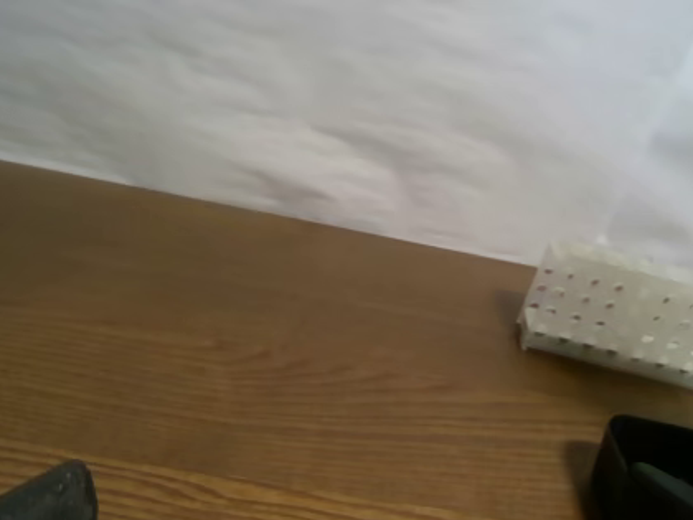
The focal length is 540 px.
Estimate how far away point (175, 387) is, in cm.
35.8
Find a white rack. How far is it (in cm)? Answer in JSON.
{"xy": [627, 314], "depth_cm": 46.3}
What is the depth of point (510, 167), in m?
0.594
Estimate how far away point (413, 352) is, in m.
0.447
